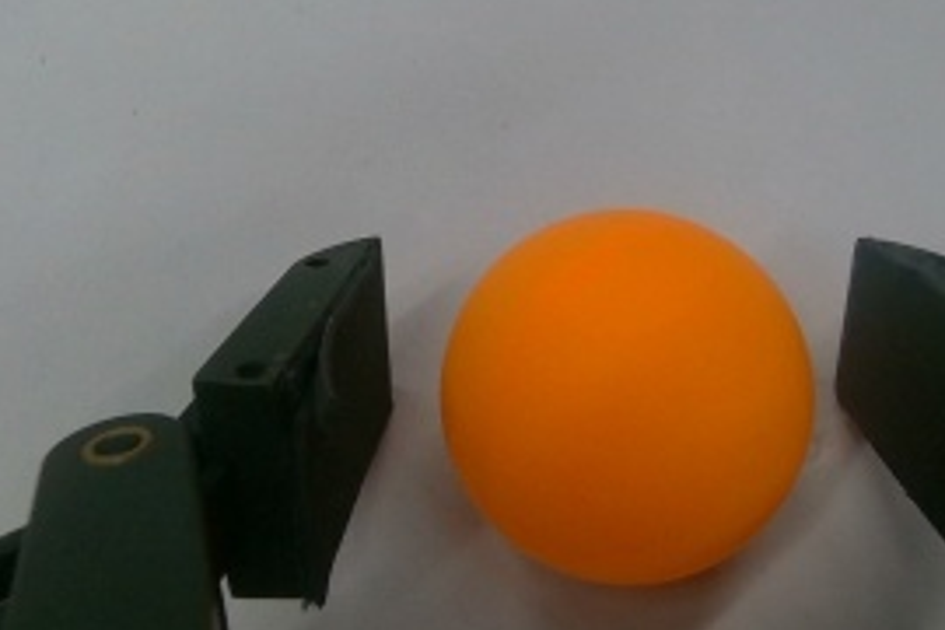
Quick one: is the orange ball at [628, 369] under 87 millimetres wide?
Yep

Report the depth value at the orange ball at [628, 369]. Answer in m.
I'd estimate 0.071 metres.

